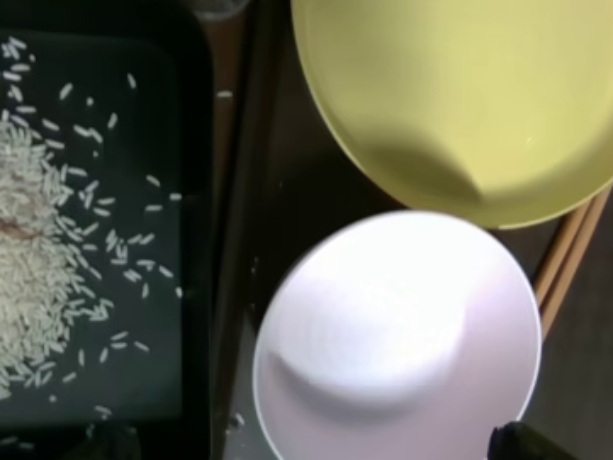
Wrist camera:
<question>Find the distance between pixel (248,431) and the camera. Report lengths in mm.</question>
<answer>250 millimeters</answer>
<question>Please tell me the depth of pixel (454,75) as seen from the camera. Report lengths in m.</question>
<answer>0.250 meters</answer>
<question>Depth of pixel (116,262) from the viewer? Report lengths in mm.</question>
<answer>227 millimeters</answer>
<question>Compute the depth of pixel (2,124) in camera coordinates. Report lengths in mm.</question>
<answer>211 millimeters</answer>
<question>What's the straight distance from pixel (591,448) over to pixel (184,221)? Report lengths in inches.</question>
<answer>10.0 inches</answer>
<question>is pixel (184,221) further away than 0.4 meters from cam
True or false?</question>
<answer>false</answer>
